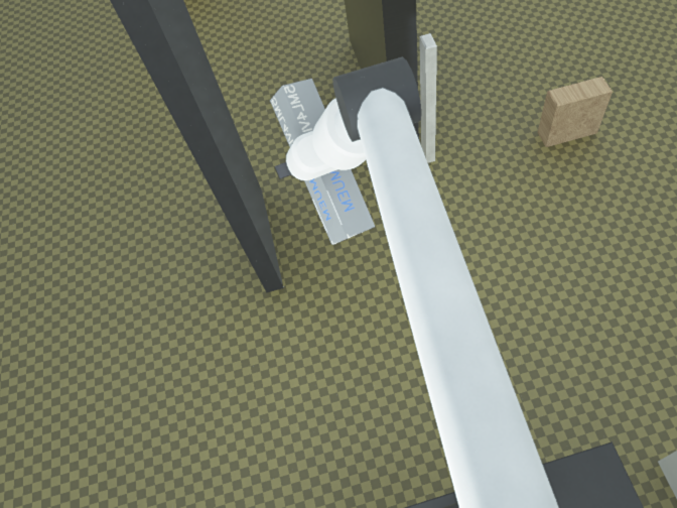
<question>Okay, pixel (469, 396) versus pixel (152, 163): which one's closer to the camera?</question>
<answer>Pixel (469, 396), it seems.</answer>
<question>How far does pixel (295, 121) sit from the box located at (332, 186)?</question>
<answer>Around 0.09 meters, point to point.</answer>
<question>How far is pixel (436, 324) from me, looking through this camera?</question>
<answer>Pixel (436, 324) sits about 0.31 meters away.</answer>
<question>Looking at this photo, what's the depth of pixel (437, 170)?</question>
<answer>It's about 1.97 meters away.</answer>
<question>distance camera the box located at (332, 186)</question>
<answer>It's roughly 0.69 meters from the lens.</answer>
